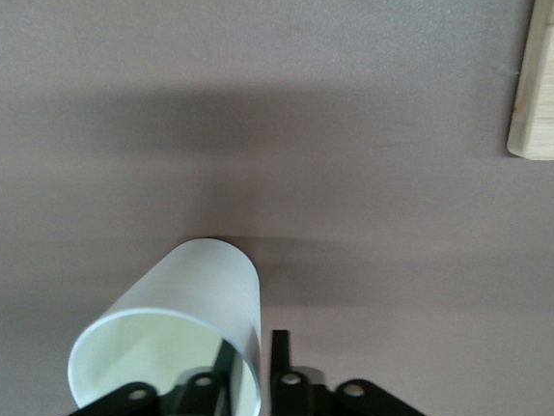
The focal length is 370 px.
Of pixel [524, 152] and pixel [152, 204], nearest the camera position is pixel [524, 152].
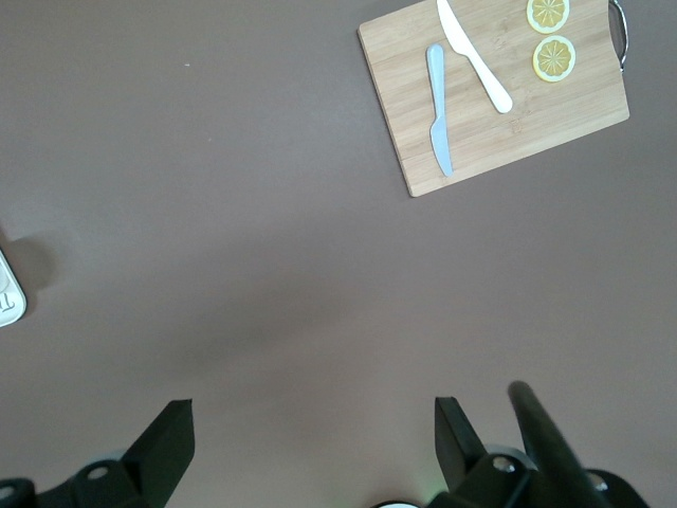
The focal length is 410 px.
Of pixel [607, 274] and pixel [48, 153], nearest the camera position is pixel [48, 153].
